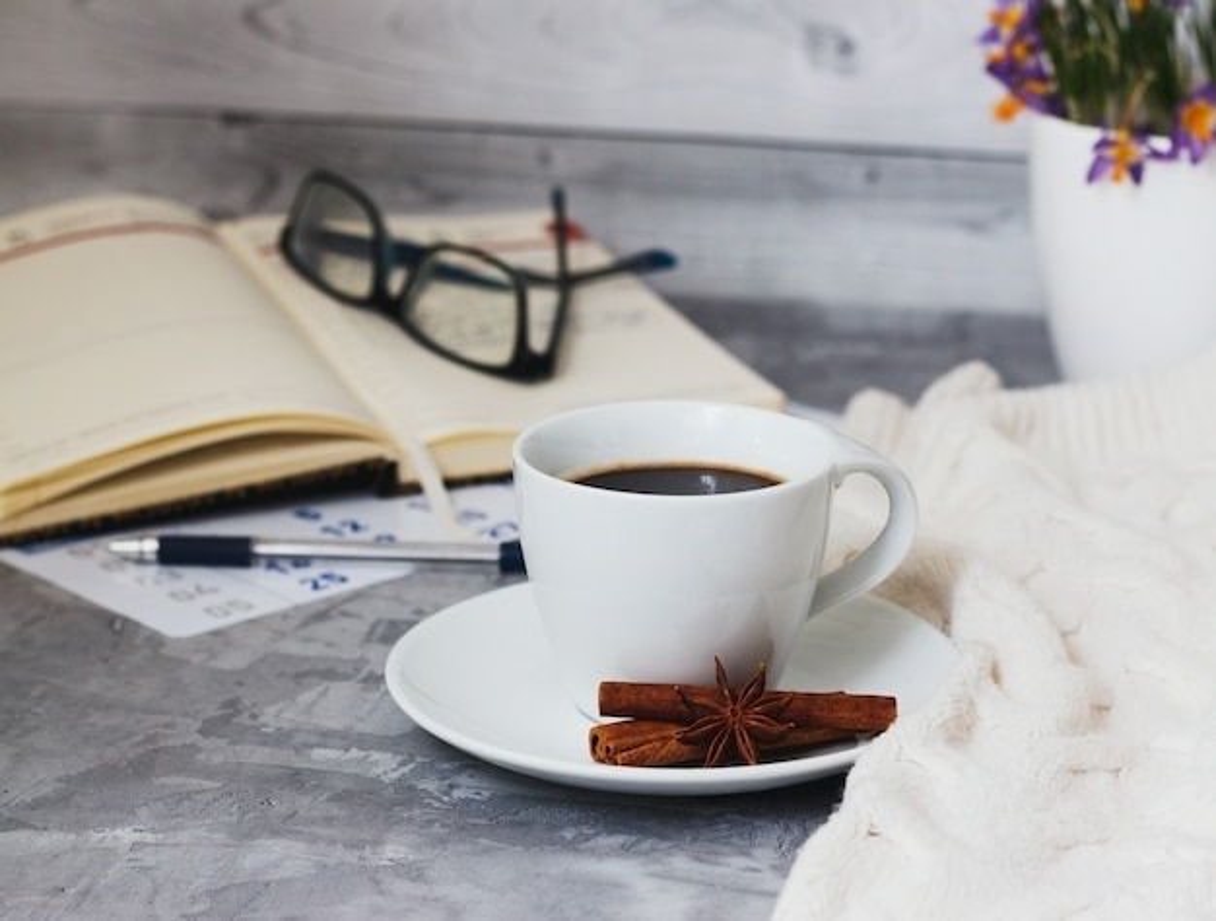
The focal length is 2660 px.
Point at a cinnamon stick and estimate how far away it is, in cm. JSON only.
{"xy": [785, 714], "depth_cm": 67.9}
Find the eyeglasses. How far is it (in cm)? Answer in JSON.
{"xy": [443, 282], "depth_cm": 105.5}
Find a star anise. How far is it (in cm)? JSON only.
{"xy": [735, 719], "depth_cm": 67.4}
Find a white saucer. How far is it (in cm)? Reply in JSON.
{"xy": [548, 735], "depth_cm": 69.5}
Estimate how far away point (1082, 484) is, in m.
0.87
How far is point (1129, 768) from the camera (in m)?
0.67
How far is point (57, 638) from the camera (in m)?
0.80
